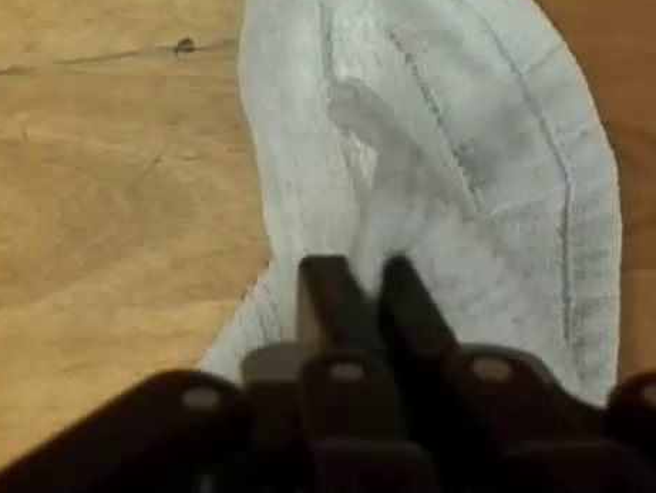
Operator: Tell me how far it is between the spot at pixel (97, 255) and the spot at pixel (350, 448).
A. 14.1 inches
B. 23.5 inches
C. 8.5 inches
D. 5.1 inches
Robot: C
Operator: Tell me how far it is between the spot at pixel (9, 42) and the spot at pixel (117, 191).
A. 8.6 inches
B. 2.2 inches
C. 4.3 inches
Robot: B
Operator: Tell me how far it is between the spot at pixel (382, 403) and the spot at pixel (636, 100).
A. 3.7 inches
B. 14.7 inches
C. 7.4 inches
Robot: C
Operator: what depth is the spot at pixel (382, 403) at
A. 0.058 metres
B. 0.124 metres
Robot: B
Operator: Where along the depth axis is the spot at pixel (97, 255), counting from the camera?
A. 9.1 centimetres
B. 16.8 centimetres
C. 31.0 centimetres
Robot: C
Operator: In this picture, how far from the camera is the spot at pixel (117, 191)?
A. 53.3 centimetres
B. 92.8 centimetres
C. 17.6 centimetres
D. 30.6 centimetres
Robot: D
